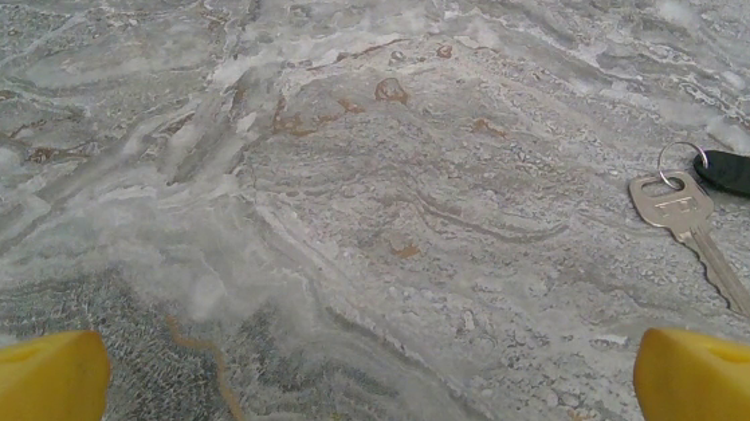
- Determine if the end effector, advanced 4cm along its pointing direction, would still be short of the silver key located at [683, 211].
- Yes
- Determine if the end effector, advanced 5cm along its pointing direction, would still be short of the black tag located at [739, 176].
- Yes
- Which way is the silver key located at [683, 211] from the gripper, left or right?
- Right
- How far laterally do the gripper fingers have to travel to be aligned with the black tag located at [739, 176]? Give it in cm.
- Right: 12.9cm
